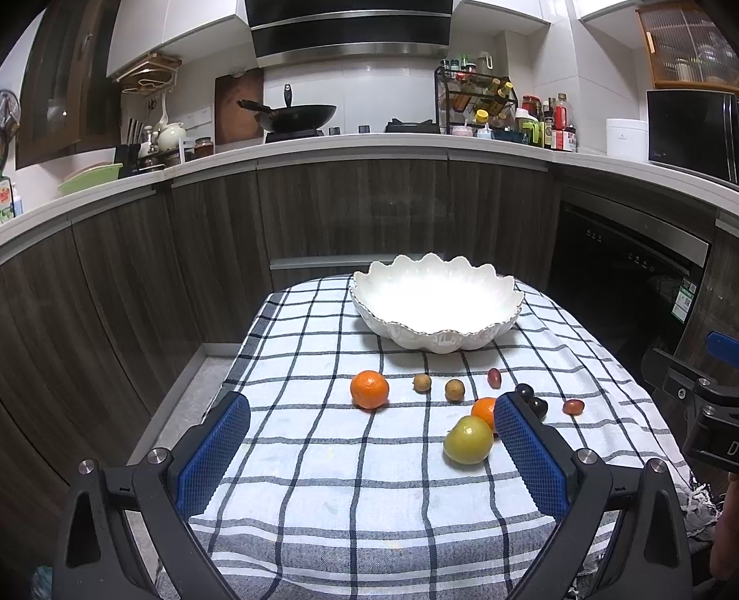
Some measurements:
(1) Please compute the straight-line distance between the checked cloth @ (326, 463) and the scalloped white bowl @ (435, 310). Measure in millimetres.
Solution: 342 mm.
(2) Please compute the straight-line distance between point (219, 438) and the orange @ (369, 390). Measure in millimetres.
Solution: 242 mm.
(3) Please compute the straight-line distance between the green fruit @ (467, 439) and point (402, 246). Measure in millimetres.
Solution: 759 mm.
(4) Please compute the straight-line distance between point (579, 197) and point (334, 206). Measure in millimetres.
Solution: 757 mm.
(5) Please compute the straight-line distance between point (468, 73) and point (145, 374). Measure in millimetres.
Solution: 1603 mm.
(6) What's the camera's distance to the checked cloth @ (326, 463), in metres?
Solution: 0.255 m.
